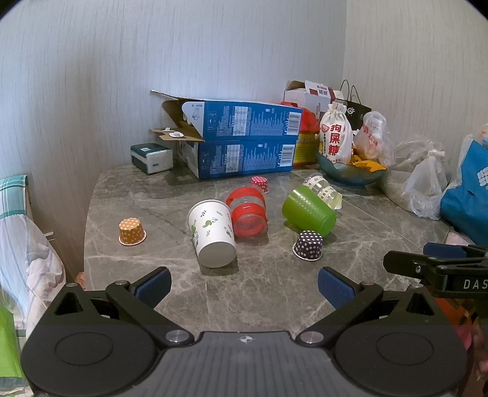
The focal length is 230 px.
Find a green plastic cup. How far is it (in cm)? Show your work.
Location: (302, 208)
Opposite edges: (288, 195), (329, 232)
Apparent size = √((329 − 288)² + (232 − 195)²) = 55 px
True size ≈ 9.6 cm
Distance from the camera = focal length × true size ÷ apparent size = 230 × 9.6 ÷ 55 = 40.1 cm
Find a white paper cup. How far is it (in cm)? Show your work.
Location: (209, 218)
Opposite edges: (205, 200), (217, 267)
Apparent size = √((217 − 205)² + (267 − 200)²) = 68 px
True size ≈ 9.7 cm
Distance from the camera = focal length × true size ÷ apparent size = 230 × 9.7 ÷ 68 = 32.8 cm
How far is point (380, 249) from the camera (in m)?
0.370
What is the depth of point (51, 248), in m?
0.519
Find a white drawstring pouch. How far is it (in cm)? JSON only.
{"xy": [336, 135], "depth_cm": 58.0}
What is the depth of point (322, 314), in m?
0.248
